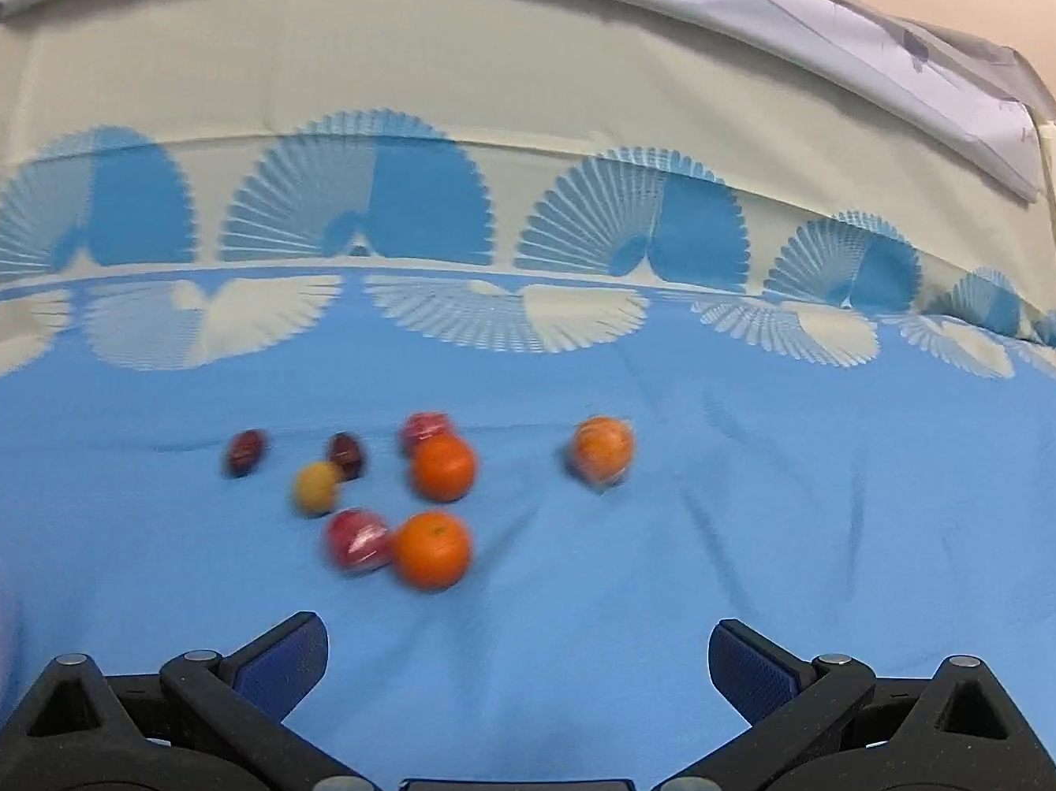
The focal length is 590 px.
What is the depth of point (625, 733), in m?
0.22
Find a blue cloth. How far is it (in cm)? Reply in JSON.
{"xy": [902, 510], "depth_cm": 35.2}
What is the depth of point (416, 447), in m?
0.35
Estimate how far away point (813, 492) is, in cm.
35.7
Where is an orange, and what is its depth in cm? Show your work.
Location: (434, 543)
Edges: (393, 550), (472, 550)
Size in pixels = 472 − 393 = 79 px
True size ≈ 3.7 cm
Distance = focal length × true size / size in pixels = 590 × 3.7 / 79 = 27.6 cm
